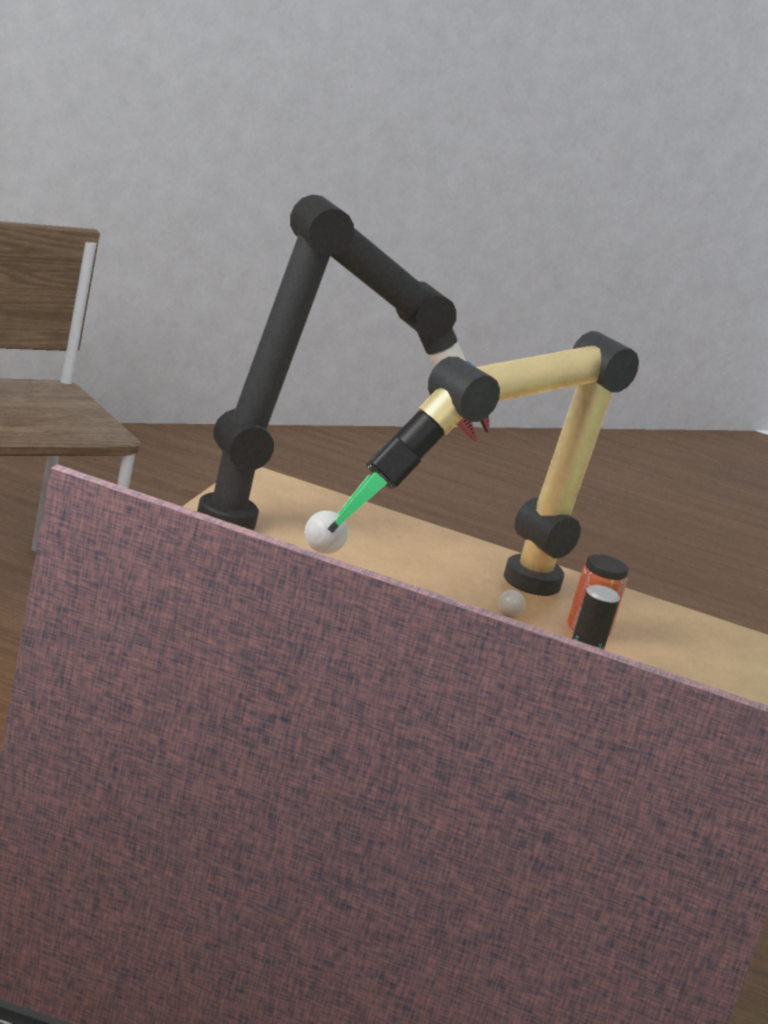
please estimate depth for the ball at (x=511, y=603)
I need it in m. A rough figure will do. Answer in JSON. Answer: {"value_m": 2.8}
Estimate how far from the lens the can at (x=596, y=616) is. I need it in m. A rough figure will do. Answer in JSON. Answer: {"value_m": 2.7}
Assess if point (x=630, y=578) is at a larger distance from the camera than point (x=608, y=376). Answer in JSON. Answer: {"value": true}
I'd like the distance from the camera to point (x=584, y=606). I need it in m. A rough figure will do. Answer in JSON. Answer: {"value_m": 2.7}
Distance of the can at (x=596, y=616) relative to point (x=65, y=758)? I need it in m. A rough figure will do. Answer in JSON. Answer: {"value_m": 0.8}
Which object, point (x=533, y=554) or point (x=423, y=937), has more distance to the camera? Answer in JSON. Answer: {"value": "point (x=533, y=554)"}
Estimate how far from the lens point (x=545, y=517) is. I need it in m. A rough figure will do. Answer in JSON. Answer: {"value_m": 2.9}
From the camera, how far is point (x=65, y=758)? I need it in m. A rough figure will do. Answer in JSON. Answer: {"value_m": 2.5}
